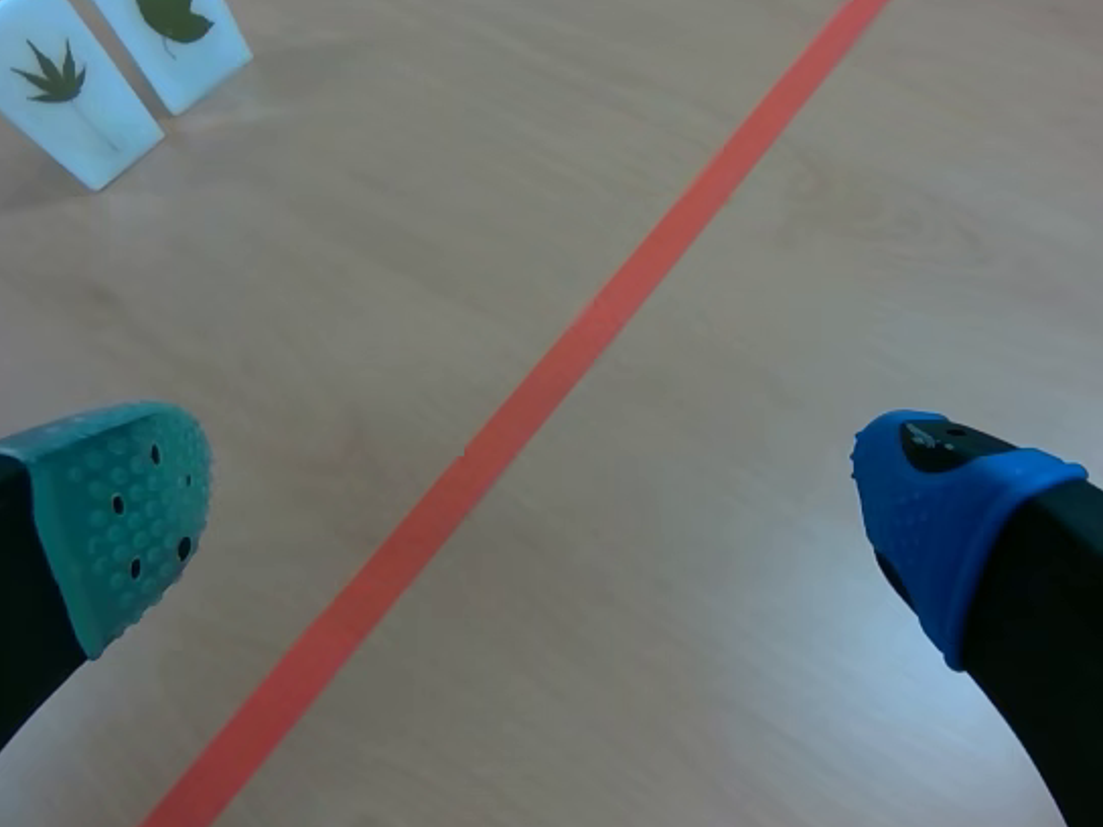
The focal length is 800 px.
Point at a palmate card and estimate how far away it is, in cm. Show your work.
Location: (57, 76)
Endpoints: (13, 122), (103, 50)
Span in pixels = √((103 - 13)² + (122 - 50)²) = 115 px
Real span ≈ 5.6 cm
Depth = focal length × real span / span in pixels = 800 × 5.6 / 115 = 39.0 cm
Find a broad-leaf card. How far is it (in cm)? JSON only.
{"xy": [171, 15], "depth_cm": 41.7}
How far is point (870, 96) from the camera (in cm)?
41.6
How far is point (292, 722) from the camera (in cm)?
28.6
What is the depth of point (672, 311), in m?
0.360
